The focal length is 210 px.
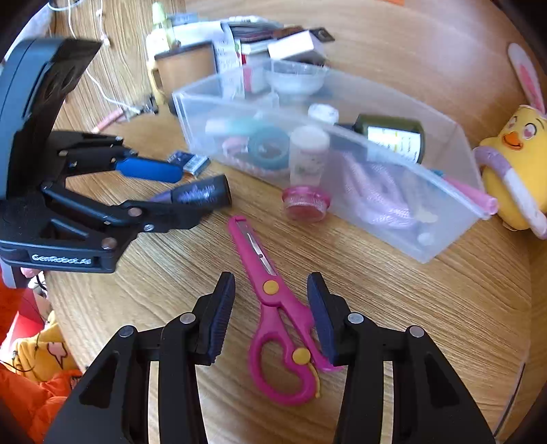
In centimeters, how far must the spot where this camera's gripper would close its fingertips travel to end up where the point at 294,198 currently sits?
5.9

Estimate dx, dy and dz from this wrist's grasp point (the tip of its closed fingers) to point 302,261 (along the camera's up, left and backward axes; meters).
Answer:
(0.013, -0.021, -0.013)

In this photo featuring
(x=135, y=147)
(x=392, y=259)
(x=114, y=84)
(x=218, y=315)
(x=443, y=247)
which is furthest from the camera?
(x=114, y=84)

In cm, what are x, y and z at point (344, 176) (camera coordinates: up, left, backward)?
(3.2, -4.8, -12.7)

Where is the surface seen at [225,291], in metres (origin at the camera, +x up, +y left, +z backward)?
(-0.031, 0.021, -0.097)

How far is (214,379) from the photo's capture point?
0.098 meters

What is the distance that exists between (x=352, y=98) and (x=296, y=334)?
25.3 centimetres

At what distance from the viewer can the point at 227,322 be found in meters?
0.092

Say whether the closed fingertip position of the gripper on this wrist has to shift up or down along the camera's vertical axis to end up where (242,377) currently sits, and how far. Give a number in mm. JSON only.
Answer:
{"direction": "down", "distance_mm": 50}

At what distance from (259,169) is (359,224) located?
3.66 inches

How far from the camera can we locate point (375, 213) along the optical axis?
0.134 m

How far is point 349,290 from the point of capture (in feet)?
0.423

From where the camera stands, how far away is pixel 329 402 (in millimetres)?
88

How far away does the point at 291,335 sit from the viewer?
11.4 centimetres

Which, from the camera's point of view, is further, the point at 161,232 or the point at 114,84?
the point at 114,84

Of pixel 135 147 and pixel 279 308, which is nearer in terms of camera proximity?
pixel 279 308

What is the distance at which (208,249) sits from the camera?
149 mm

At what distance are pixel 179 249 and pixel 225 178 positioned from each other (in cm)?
6.5

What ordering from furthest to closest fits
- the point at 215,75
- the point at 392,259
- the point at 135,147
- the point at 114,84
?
the point at 114,84 → the point at 135,147 → the point at 215,75 → the point at 392,259

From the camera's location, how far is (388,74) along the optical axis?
231 mm

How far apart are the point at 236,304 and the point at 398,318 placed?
11.0cm

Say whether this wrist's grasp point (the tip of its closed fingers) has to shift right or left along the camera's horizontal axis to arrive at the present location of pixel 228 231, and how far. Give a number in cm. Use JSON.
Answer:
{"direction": "left", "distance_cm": 3.2}

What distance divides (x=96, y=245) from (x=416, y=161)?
0.677ft

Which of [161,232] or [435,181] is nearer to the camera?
[435,181]

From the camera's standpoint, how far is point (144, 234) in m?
0.158

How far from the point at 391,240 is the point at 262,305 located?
0.348ft

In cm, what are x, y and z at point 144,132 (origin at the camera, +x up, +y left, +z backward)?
(14.8, 19.5, -26.5)
